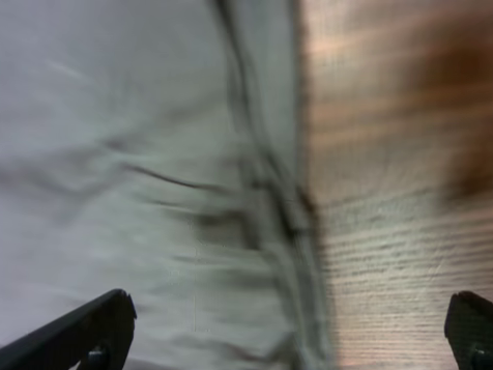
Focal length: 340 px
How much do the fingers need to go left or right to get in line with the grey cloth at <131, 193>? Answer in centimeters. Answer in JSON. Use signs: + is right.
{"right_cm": -7.5}

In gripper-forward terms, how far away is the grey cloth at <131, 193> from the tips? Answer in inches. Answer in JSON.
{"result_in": 2.7}

